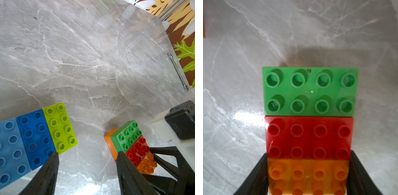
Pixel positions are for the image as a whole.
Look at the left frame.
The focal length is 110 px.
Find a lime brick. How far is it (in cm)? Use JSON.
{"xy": [60, 127], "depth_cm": 15.7}
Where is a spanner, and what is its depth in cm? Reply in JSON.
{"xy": [177, 71], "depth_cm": 50.0}
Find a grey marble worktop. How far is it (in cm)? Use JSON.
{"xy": [50, 58], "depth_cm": 22.4}
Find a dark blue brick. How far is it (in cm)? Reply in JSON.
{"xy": [36, 138], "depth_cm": 13.7}
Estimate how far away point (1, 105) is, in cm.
16.4
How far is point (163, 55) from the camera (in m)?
0.487
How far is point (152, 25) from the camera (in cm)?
52.7
